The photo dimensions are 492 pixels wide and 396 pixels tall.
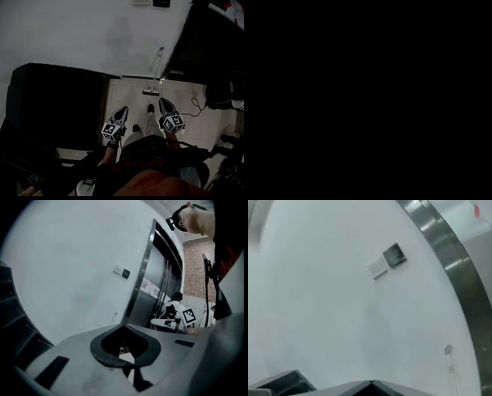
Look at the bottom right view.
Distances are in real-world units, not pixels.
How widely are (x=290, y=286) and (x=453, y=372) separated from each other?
1541 mm

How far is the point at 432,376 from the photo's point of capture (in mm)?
439

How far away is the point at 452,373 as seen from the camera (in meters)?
0.389

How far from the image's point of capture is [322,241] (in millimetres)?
856

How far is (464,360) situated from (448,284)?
34.2 cm

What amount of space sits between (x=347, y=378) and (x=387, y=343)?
0.509 m

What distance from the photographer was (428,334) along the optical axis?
46.9cm

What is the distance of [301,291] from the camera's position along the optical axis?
1034 mm

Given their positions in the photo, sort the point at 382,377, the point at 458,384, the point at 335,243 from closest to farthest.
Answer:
the point at 458,384
the point at 382,377
the point at 335,243

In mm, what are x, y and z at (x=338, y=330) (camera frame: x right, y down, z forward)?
(-223, 224, 786)

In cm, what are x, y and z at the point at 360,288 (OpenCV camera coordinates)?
(-5.0, -5.3, 67.1)

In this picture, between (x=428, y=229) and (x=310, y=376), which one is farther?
(x=310, y=376)

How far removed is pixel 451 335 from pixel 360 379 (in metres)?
0.657

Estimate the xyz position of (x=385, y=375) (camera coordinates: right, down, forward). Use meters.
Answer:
(0.088, 0.451, 0.585)

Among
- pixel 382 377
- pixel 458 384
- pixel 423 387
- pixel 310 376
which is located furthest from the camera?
pixel 310 376

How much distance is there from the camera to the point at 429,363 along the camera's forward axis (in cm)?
45.3

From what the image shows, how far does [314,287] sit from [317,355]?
0.631 m

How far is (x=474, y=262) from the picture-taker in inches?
15.99

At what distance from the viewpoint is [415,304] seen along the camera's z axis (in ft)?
1.659

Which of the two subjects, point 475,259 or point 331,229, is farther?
point 331,229

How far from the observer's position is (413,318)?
50.9cm

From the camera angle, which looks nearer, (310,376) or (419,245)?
(419,245)

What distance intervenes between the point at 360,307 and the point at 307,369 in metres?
1.154
